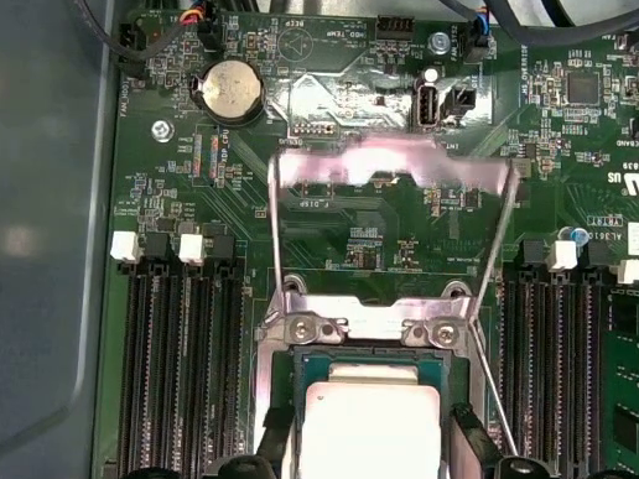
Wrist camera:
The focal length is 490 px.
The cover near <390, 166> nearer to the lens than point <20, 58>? Nope
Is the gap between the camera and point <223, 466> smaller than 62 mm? Nope
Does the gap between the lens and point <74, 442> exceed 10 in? Nope
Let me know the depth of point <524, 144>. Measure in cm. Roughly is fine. 17
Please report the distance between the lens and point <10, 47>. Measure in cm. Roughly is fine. 12
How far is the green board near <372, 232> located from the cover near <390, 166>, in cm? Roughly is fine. 2
